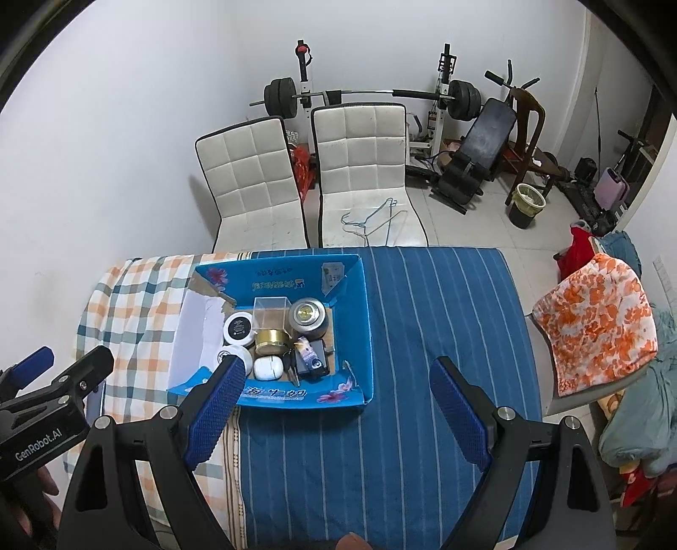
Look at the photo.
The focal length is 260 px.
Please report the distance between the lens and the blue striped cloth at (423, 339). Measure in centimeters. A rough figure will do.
48 centimeters
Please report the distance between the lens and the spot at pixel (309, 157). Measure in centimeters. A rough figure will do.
174 centimeters
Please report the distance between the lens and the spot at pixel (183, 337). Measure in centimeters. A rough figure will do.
42 centimeters
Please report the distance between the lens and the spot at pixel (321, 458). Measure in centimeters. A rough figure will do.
38 centimeters
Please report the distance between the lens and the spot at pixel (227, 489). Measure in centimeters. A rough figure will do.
35 centimeters
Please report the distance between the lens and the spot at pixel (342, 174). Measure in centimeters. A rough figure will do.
111 centimeters
